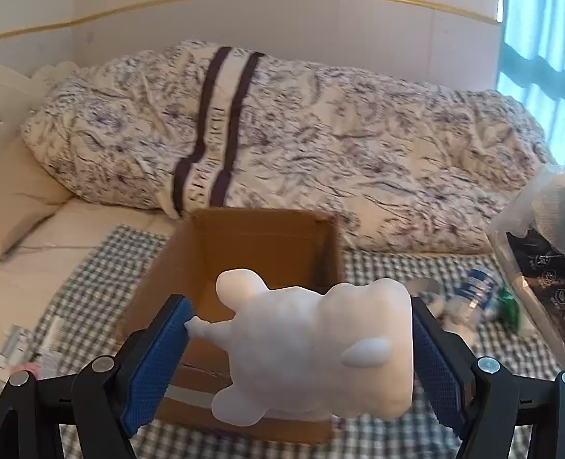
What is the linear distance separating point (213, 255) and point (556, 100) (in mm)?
1728

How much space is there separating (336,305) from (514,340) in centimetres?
50.1

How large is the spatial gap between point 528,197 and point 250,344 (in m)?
0.152

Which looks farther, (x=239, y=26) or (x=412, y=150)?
(x=239, y=26)

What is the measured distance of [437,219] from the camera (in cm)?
57.9

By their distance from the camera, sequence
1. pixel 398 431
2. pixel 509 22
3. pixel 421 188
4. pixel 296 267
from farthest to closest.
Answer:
pixel 509 22 > pixel 421 188 > pixel 296 267 > pixel 398 431

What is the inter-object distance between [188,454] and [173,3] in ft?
4.992

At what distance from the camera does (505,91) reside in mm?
1143

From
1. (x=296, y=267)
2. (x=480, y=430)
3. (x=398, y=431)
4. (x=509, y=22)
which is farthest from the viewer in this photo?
(x=509, y=22)

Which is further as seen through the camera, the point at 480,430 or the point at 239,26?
the point at 239,26

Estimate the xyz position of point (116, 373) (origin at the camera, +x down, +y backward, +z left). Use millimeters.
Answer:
(37, -69, 43)

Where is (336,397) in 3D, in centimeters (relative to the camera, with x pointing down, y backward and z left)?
(4.7, -7.9, -1.4)

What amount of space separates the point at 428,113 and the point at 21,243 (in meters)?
1.113

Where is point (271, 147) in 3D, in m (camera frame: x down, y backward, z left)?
(-0.204, -0.785, 0.028)

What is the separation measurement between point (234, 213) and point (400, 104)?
58.6cm

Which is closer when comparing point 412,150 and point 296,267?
point 296,267

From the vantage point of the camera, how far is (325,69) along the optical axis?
2.811 ft

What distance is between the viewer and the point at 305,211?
457 mm

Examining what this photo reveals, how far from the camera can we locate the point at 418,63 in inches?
43.45

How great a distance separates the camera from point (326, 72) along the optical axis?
2.792ft

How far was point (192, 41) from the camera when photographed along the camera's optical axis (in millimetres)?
864

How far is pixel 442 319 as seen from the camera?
44.3cm

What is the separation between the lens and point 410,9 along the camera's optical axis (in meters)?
0.985
